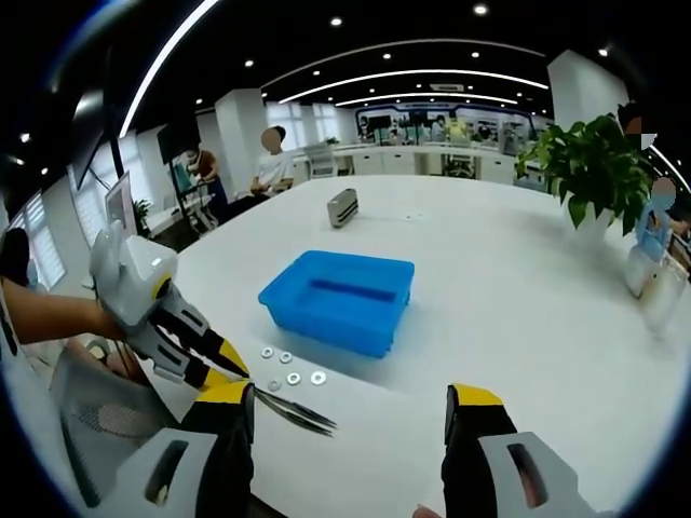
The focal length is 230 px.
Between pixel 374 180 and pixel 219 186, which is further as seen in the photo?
pixel 219 186

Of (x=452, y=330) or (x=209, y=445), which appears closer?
(x=209, y=445)

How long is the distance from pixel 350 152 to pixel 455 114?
3332mm

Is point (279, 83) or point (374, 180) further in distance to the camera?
point (279, 83)

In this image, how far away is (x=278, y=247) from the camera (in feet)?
1.661

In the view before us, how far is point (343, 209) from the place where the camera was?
1.741 feet

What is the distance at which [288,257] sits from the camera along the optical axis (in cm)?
45.7

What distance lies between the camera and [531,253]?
347 millimetres

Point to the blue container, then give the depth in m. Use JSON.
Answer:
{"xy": [340, 296], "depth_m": 0.325}

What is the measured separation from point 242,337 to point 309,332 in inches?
4.12

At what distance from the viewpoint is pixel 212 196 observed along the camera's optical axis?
1893mm

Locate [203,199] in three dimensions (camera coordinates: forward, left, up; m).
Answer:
(1.784, 1.387, 0.716)

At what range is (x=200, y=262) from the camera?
521 millimetres

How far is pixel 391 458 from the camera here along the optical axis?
14.3 centimetres

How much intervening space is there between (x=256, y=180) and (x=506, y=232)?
2.221m

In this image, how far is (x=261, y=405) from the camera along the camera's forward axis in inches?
7.83

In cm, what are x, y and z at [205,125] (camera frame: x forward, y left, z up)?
(295.5, 265.6, 275.7)

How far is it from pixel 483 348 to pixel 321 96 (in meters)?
5.911
